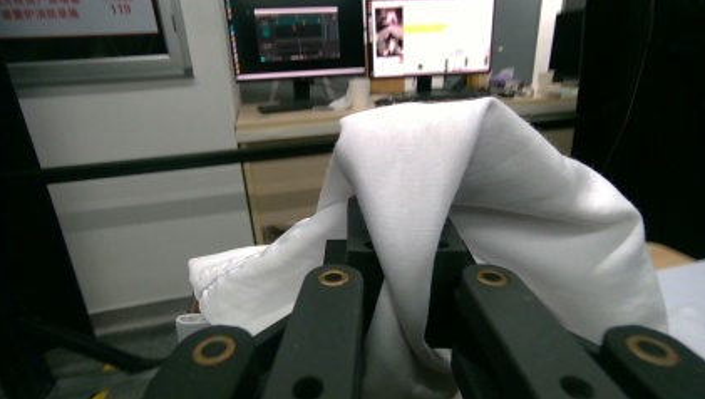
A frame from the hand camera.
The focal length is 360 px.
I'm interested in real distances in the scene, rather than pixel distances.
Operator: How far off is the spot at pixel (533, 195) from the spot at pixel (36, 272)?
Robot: 1.581 m.
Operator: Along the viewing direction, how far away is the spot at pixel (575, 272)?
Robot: 0.112 m.
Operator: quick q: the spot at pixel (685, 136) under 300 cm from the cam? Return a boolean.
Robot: True
